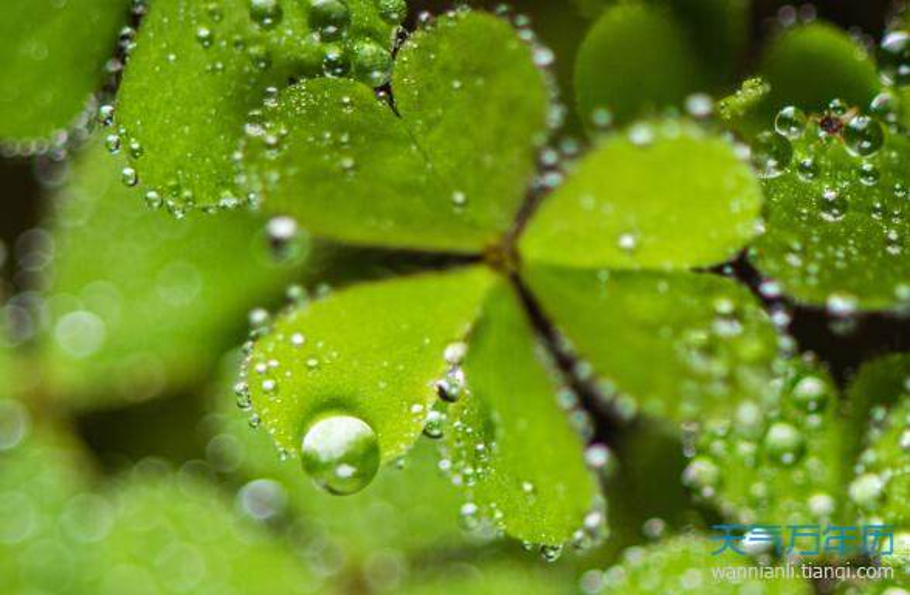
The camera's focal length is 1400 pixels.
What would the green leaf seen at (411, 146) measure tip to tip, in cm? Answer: ~1.1 centimeters
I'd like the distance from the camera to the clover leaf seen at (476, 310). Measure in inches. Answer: ~2.2 inches
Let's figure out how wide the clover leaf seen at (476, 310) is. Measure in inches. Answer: ~0.8 inches
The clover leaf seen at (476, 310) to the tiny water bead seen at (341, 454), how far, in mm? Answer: ~9 millimeters
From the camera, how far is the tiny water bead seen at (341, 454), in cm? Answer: ~5.0 centimeters
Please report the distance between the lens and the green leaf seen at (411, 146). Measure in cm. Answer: ~5.3 centimeters
